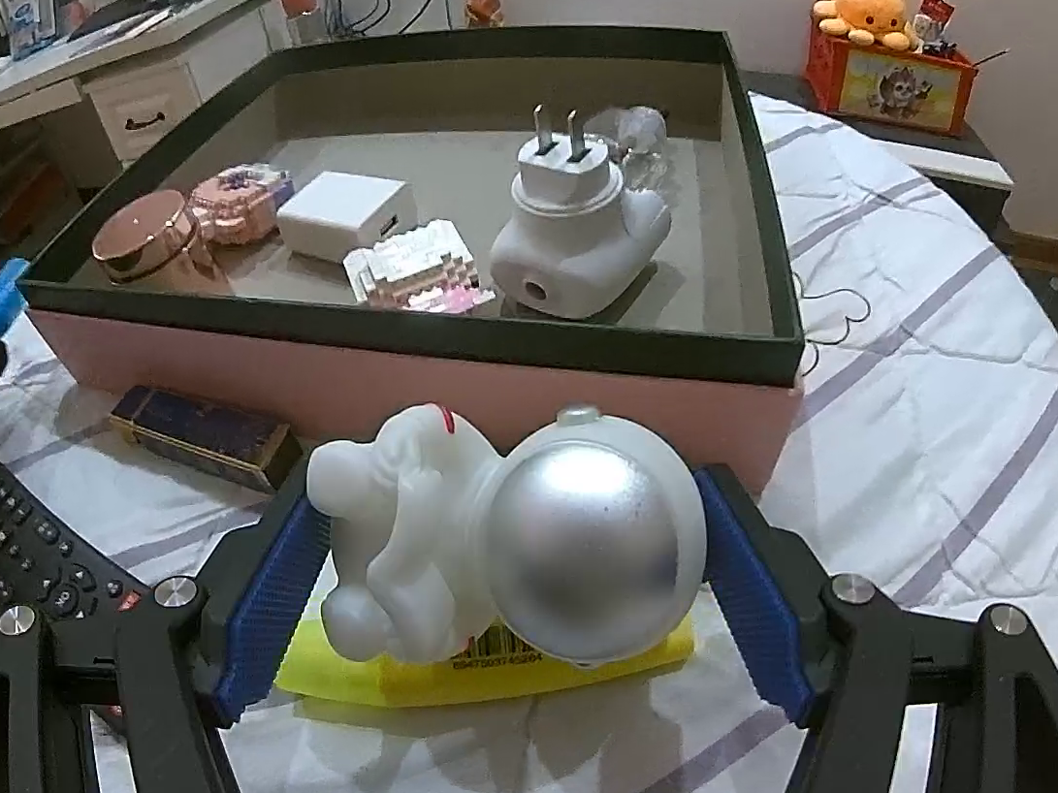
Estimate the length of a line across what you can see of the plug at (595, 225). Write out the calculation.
Actual size ~ 5.4 cm
Opposite edges: (512, 198), (659, 247)
Apparent size = sqrt((659 - 512)**2 + (247 - 198)**2) = 155 px
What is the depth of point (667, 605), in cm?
8.7
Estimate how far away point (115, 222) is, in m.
0.201
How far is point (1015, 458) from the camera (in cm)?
13.8
